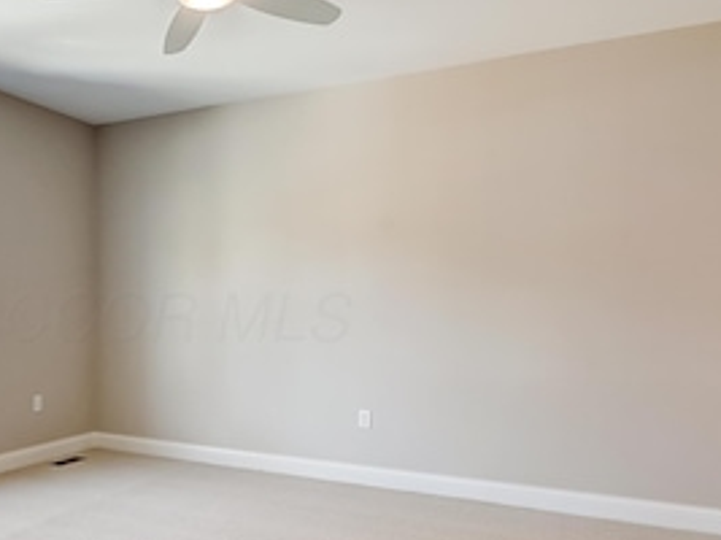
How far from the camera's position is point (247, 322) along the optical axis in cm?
520

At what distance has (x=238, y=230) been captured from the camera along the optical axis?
5230mm

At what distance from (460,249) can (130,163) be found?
2620 mm

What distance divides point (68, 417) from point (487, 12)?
13.0 ft

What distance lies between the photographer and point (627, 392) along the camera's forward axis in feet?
14.6

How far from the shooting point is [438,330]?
4754mm

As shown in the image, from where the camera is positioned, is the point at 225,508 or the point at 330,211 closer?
the point at 225,508

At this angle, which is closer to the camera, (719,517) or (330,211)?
(719,517)

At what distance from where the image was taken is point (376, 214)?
4926 mm

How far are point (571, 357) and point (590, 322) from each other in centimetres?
22

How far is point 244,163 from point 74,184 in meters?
1.39

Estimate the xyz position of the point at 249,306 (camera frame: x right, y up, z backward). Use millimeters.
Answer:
(-830, -268, -5196)

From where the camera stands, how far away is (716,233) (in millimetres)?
4364

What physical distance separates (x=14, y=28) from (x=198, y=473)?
308cm

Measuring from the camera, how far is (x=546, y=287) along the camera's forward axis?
15.0 feet

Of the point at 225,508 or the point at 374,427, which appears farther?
the point at 374,427

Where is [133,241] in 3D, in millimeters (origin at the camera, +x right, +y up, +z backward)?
(-1807, 229, -5489)

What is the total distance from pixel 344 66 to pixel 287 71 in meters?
0.35

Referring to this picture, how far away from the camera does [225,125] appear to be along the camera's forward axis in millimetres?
5300

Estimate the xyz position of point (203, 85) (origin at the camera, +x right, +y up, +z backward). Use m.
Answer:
(-1.07, 1.23, -4.78)

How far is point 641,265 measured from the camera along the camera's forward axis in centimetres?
445
